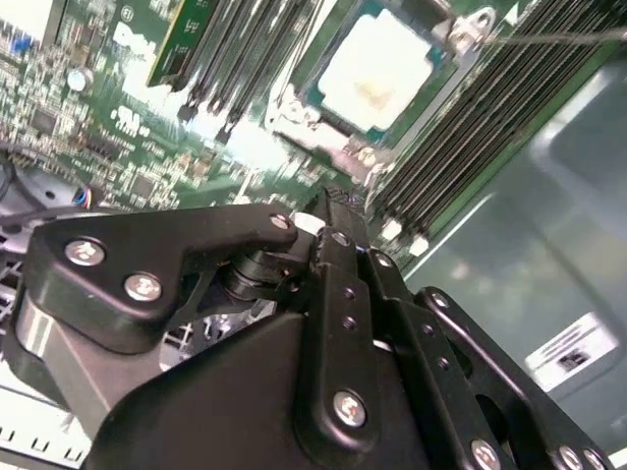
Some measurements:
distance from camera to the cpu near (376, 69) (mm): 189
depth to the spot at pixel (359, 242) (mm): 140
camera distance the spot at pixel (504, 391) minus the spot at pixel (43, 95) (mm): -105
